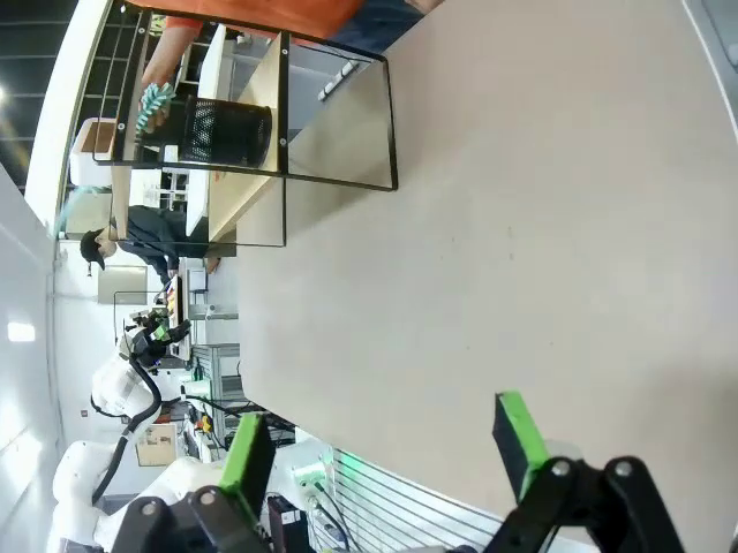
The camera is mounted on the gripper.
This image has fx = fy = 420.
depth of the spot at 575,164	30.8 centimetres
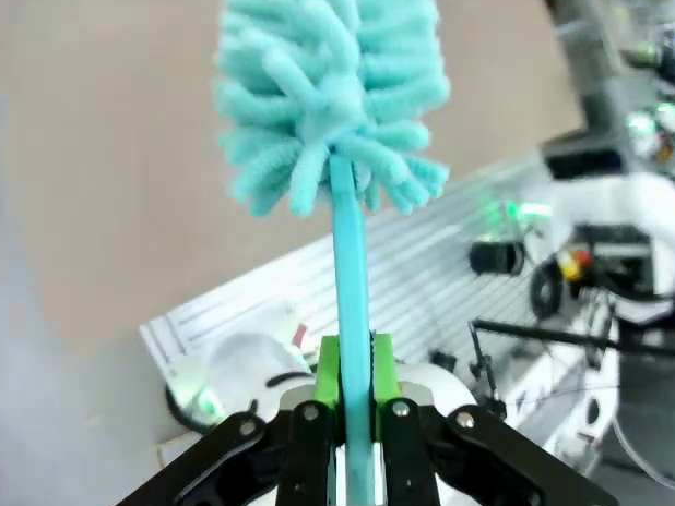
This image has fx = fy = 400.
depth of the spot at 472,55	67.4 centimetres
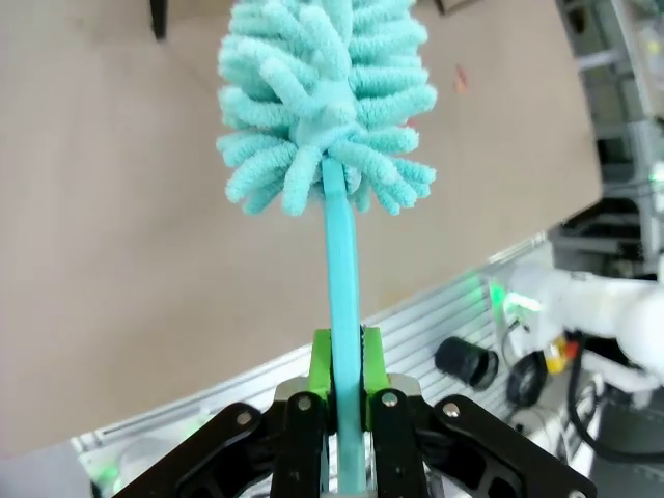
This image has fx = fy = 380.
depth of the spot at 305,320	43.3 centimetres
